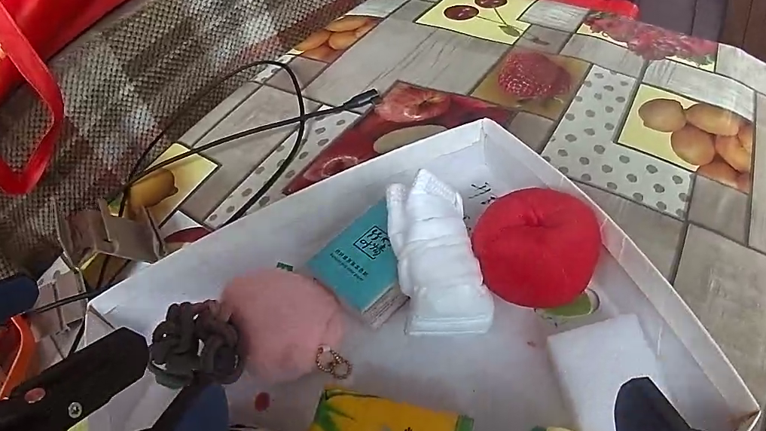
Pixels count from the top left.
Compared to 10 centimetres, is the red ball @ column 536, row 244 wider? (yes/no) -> No.
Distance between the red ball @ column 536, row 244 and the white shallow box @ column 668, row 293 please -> Estimated: 7.4 centimetres.
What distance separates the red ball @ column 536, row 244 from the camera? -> Looks like 22.6 centimetres.
